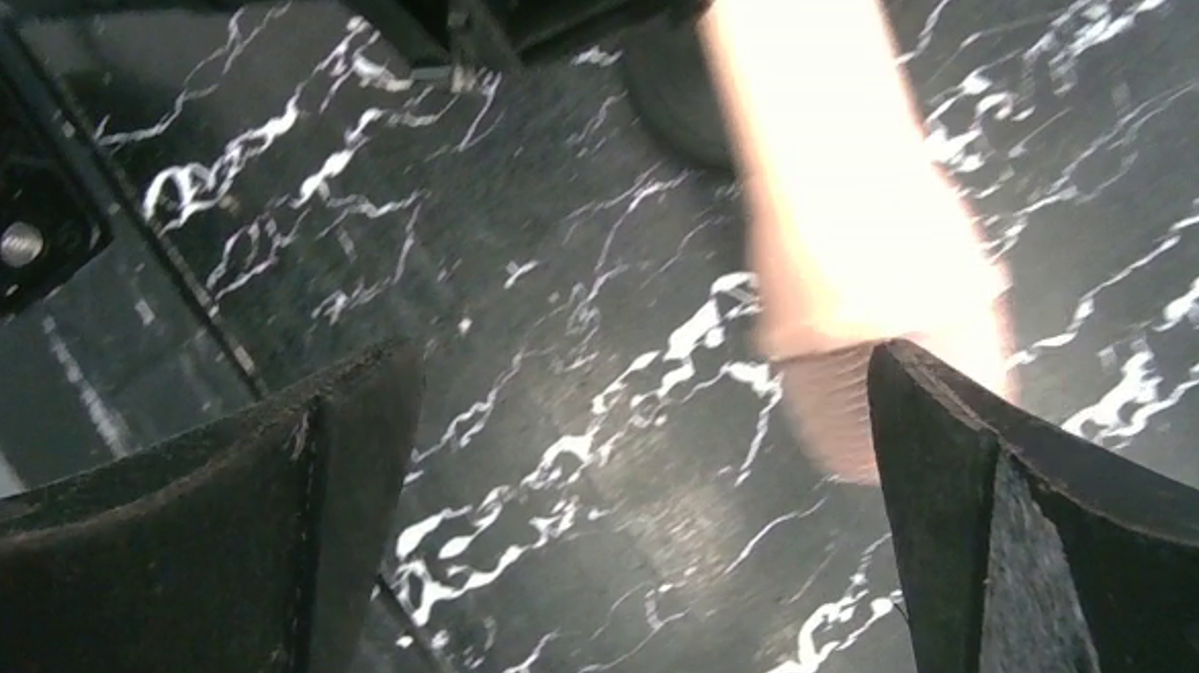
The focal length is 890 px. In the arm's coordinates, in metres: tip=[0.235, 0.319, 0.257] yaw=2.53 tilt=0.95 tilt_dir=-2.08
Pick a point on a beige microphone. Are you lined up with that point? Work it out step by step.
Beige microphone: at (874, 271)
Going straight down, the gripper lands at: (736, 331)
Error right in the image ~ 0.040 m
Error up in the image ~ 0.015 m
Image right, in the arm's axes = (cos(yaw), sin(yaw)) = (cos(2.53), sin(2.53)) = (-0.819, 0.574)
Image up, in the arm's axes = (-sin(yaw), cos(yaw)) = (-0.574, -0.819)
Move = error right * image right + error up * image up = 0.040 * (-0.819, 0.574) + 0.015 * (-0.574, -0.819) = (-0.041, 0.011) m
Target = tip + move = (0.235, 0.319) + (-0.041, 0.011) = (0.194, 0.330) m
Distance to move = sqrt((-0.041)**2 + 0.011**2) = 0.042 m
Lined up (within 0.02 m)? 0.042 >= 0.02, so no
